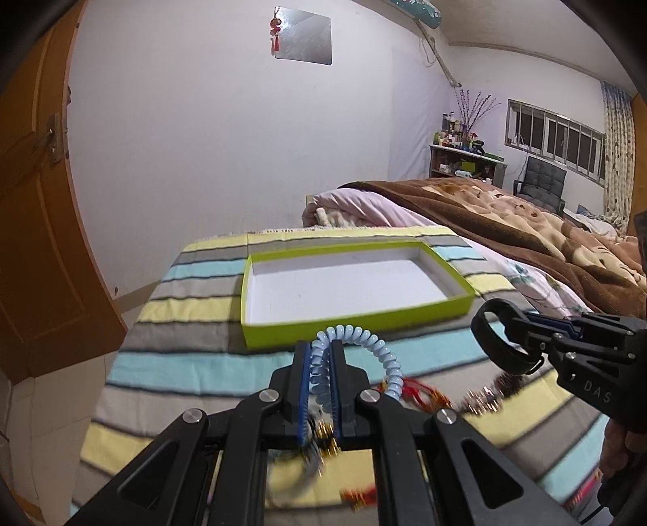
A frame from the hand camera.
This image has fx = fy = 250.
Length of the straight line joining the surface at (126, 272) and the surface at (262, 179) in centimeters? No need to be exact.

That's roughly 90 centimeters.

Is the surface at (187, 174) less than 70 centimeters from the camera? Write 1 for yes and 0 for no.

0

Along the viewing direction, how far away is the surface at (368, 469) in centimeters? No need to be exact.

About 15 centimeters from the camera.

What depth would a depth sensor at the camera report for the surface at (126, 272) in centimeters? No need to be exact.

About 100 centimeters.

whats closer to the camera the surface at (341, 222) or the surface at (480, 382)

It's the surface at (480, 382).

